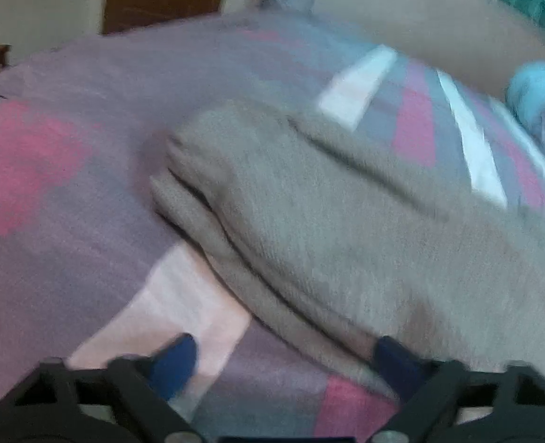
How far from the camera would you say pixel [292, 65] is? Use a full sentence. The z-distance from the camera to pixel [292, 65] is 46.5 centimetres.
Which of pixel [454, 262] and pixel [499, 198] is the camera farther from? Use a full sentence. Between pixel [454, 262] and pixel [499, 198], the more distant from the lens is pixel [499, 198].
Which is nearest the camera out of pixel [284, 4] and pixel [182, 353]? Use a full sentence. Comparing pixel [284, 4] with pixel [182, 353], the nearer to the camera is pixel [182, 353].
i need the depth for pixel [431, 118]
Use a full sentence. In camera coordinates, pixel [431, 118] has a depth of 47.6 centimetres.
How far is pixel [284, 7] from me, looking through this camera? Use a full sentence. The distance from the camera to pixel [284, 7] is 133.9 centimetres.
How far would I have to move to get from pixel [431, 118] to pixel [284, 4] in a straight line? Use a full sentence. The straight-line distance between pixel [431, 118] and pixel [284, 4] is 118.9 centimetres.
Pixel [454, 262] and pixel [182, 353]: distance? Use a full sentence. The Euclidean distance from pixel [454, 262] to pixel [182, 353] measures 16.8 centimetres.
